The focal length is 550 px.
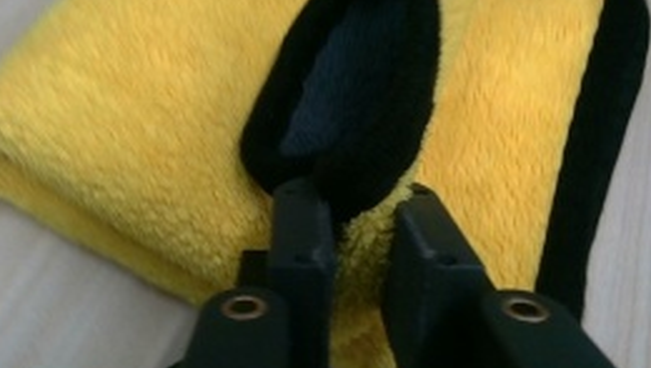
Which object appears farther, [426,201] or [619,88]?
[619,88]

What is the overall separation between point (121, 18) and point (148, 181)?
5.1cm

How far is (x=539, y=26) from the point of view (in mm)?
176

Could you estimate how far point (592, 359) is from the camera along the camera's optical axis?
0.063 meters

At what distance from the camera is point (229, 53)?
0.494ft

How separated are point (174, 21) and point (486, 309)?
0.387 ft

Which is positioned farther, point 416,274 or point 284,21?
point 284,21

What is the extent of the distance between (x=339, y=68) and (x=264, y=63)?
23mm

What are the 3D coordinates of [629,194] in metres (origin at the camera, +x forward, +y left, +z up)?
(0.160, -0.088, -0.003)

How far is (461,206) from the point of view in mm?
127

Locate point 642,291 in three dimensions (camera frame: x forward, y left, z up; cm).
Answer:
(14.6, -8.4, -2.9)

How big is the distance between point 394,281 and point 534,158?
0.074m

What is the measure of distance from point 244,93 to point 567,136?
0.092 meters

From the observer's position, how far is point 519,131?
5.99 inches

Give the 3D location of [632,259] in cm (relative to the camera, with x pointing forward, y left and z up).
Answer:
(15.1, -8.3, -2.0)

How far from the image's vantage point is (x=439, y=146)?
140mm

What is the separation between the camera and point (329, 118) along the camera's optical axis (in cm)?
12.8

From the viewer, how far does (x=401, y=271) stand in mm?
88

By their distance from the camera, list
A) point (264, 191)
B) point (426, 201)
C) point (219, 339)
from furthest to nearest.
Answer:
point (264, 191) > point (426, 201) > point (219, 339)

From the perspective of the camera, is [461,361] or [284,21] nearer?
[461,361]

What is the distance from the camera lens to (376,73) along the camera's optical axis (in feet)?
0.442

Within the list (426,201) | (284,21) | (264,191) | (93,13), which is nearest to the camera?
(426,201)
